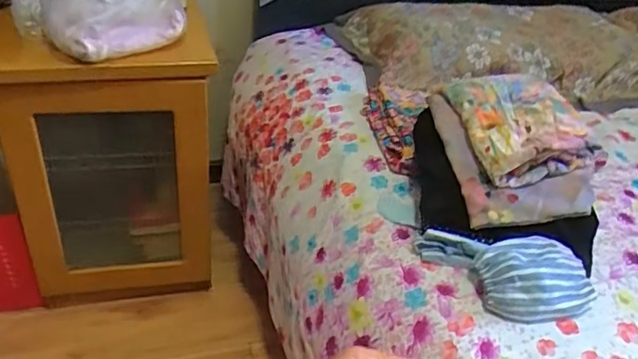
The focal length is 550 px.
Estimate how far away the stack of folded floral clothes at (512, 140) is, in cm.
73.3
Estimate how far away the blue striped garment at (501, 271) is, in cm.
63.9
